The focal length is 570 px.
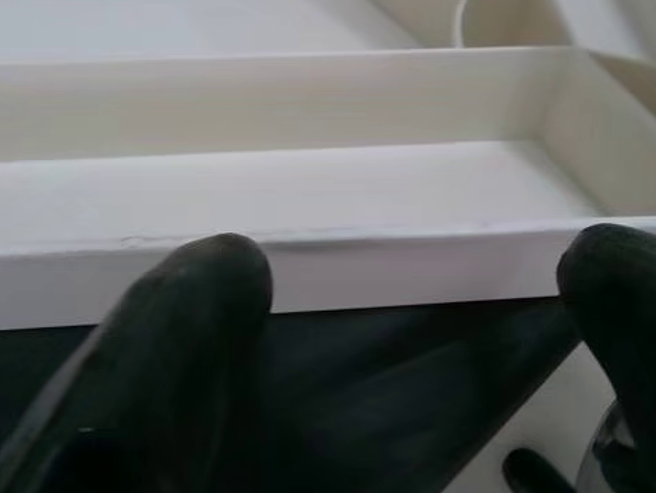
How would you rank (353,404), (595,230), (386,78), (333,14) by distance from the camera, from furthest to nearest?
(333,14) > (386,78) > (353,404) > (595,230)

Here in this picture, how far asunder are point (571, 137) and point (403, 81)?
0.167 ft

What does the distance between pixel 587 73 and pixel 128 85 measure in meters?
0.12

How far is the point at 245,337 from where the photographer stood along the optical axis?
8.6cm

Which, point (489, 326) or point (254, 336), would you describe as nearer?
point (254, 336)

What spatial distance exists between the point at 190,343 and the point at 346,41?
0.498 feet

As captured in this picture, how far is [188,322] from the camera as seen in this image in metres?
0.07

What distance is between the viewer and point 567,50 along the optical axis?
0.15 m

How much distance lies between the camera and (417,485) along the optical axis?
0.364 ft

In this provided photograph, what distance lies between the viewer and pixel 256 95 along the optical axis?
14.7 centimetres

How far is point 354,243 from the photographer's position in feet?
0.35

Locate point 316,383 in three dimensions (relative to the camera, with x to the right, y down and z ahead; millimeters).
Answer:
(-2, 28, 119)

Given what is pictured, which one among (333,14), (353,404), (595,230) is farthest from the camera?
(333,14)

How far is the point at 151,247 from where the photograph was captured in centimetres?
9.8

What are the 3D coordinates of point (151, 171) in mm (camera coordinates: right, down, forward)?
(-48, -21, 159)

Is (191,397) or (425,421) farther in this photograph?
(425,421)

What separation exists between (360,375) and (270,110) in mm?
74

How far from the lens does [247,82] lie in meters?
0.14

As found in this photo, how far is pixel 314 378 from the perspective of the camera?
0.392 ft

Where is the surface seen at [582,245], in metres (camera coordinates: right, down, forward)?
(0.042, 0.000, 0.089)

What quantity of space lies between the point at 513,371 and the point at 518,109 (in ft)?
0.25

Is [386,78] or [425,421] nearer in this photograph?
[425,421]

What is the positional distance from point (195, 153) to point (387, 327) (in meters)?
0.08
